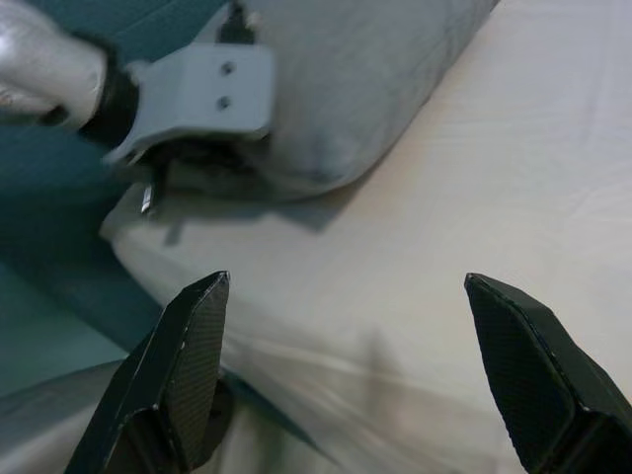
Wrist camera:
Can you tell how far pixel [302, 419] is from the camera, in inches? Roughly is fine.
Approx. 11 inches
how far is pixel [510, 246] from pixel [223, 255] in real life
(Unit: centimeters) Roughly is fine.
Approx. 20 centimeters
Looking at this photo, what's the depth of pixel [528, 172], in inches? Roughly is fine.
Approx. 11 inches
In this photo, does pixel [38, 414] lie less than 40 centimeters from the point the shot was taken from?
Yes
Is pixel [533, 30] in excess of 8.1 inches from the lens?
Yes
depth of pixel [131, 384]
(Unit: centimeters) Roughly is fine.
Approx. 7 centimeters
